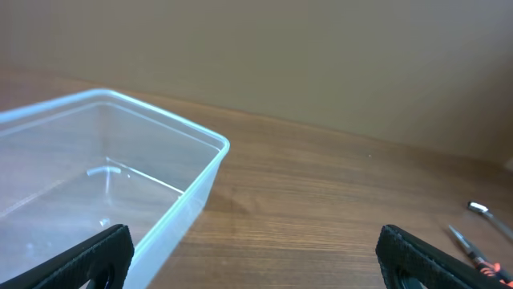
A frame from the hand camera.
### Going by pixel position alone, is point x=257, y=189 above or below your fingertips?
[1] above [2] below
1

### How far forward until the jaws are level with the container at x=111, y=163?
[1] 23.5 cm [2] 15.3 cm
1

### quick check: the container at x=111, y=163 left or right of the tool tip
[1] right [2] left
2

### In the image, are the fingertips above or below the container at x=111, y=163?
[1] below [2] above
1

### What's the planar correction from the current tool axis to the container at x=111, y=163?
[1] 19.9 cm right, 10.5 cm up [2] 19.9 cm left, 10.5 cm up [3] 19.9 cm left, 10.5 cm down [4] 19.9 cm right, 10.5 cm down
3

